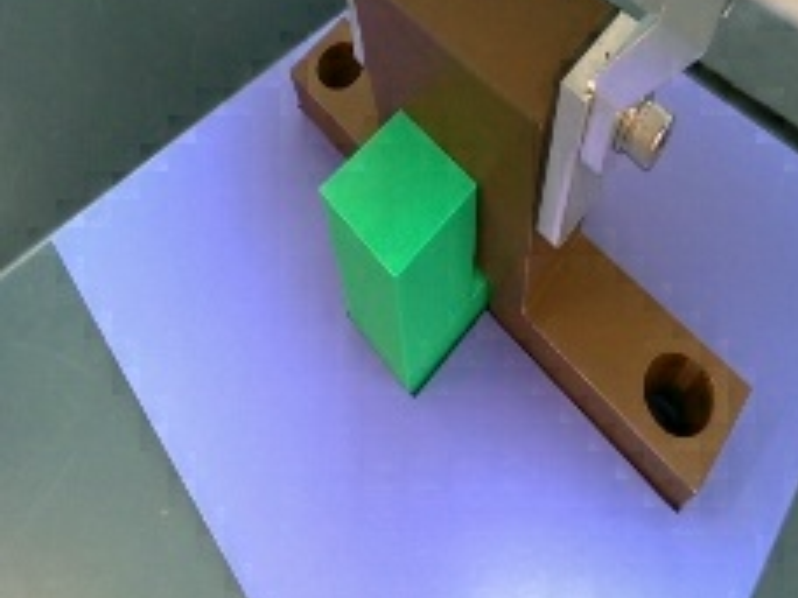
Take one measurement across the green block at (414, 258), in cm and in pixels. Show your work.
Physical size ~ 6.2 cm
Endpoints: (331, 175), (475, 319)
Size in pixels = sqrt((475 - 331)**2 + (319 - 175)**2) = 204 px
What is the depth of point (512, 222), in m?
0.141
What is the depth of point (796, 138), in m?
0.301
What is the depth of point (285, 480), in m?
0.162
